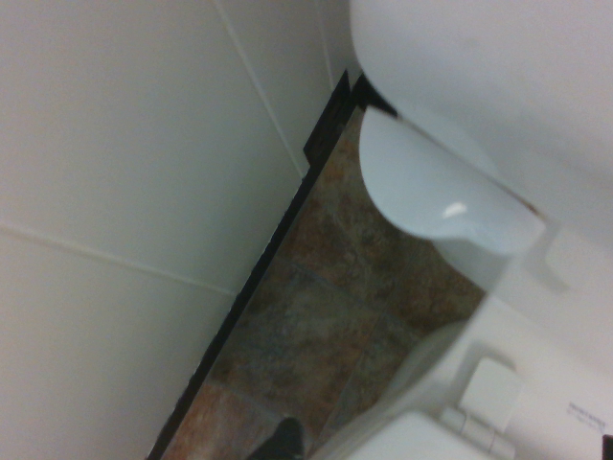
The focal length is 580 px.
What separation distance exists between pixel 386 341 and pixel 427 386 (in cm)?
38.9

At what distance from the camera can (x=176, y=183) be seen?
1.527 feet

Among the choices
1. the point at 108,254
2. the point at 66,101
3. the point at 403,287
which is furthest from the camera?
the point at 403,287

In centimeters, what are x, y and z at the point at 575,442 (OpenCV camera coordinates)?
(21.3, 17.3, 46.6)

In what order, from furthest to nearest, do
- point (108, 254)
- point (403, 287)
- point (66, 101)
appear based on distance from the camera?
1. point (403, 287)
2. point (108, 254)
3. point (66, 101)

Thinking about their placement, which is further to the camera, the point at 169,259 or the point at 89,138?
the point at 169,259

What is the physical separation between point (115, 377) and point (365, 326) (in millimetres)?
435

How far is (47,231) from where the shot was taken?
1.140 feet

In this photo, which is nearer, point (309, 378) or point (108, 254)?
point (108, 254)

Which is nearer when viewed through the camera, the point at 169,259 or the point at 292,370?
the point at 169,259

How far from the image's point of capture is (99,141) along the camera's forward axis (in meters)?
0.350

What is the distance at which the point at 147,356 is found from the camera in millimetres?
603

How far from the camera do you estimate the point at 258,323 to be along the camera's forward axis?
918 millimetres

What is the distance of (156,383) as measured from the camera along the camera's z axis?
2.194ft

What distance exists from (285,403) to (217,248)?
396 millimetres

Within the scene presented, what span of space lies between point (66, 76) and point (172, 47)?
3.54 inches

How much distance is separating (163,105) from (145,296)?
0.198m

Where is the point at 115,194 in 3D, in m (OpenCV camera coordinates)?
(-0.130, -0.021, 0.394)

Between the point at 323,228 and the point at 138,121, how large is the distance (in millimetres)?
542

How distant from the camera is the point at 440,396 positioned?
1.629ft

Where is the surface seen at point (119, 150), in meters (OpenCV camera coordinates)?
(-0.121, -0.047, 0.374)

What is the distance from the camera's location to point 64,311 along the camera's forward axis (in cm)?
41.0

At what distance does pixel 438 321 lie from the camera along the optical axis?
88.6 cm
